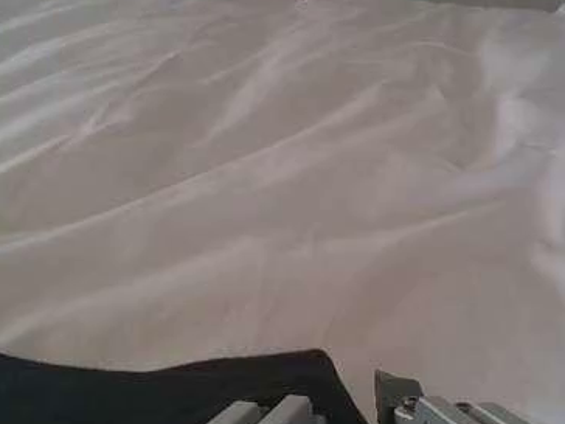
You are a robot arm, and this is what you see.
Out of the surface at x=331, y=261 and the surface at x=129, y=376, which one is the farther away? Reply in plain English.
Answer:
Probably the surface at x=331, y=261.
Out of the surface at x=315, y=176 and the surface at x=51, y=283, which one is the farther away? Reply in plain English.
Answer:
Probably the surface at x=315, y=176.
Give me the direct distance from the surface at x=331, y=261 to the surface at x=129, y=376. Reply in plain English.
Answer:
Around 0.148 m.
